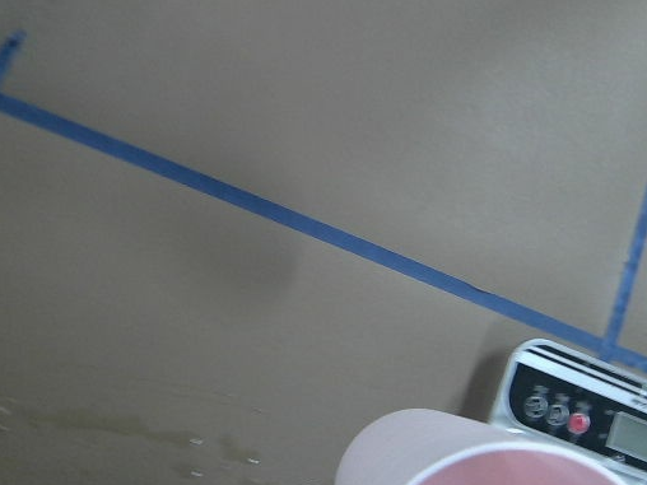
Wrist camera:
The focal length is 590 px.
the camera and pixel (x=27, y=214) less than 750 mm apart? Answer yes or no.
Yes
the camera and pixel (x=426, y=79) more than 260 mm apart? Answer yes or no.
Yes
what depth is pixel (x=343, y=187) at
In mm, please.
345 mm
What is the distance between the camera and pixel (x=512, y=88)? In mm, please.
379 mm
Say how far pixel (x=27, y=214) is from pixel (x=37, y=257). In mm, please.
23 mm
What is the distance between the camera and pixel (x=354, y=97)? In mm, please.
352 mm
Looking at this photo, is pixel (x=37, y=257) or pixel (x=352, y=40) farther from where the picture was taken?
Pixel (x=352, y=40)
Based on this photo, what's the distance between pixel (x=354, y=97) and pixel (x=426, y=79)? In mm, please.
47 mm
